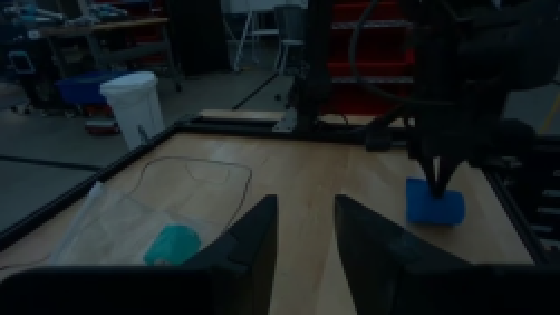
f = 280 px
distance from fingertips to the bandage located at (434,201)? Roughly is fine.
Roughly 36 centimeters
